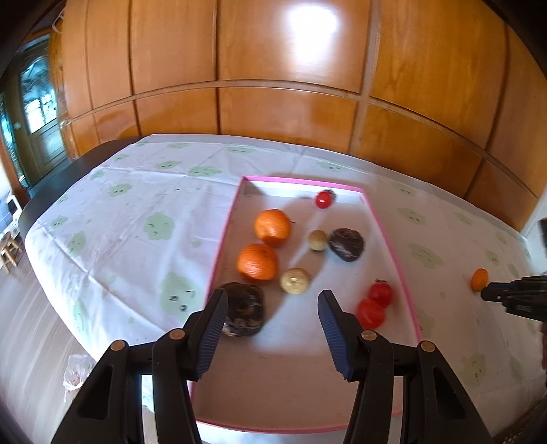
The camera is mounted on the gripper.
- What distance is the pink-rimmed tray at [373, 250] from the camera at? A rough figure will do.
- It's 25 cm away.
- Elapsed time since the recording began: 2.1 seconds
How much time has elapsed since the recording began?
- The elapsed time since the recording began is 2.1 seconds.
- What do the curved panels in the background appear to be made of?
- The curved panels appear to be made of varnished wood.
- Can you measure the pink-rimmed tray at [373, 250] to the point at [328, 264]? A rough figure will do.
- About 7 cm, straight-line.
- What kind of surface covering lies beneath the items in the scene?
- The items rest on a table covered with a white cloth bearing a pale green leaf-like pattern.
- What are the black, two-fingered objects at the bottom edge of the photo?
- They appear to be the fingers of robotic grippers.
